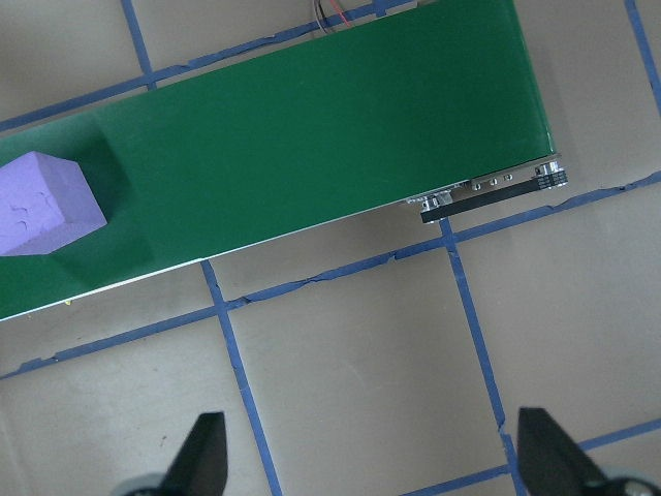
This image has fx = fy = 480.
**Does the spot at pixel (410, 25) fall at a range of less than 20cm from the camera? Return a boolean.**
false

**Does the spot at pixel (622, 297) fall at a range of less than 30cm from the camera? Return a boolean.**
false

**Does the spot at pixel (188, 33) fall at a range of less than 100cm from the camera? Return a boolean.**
true

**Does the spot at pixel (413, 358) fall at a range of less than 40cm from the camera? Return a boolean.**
false

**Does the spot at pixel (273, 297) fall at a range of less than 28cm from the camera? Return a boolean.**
false

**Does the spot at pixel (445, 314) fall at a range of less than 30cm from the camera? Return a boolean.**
false

